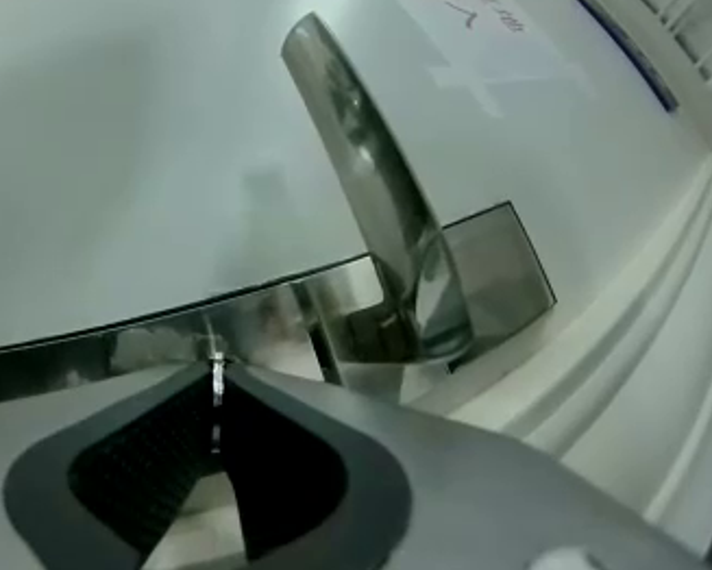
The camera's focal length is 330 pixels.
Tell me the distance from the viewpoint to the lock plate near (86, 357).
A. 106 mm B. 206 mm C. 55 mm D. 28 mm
A
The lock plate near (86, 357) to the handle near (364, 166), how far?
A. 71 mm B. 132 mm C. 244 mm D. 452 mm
B
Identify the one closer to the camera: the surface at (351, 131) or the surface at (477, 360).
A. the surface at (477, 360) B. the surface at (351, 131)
B
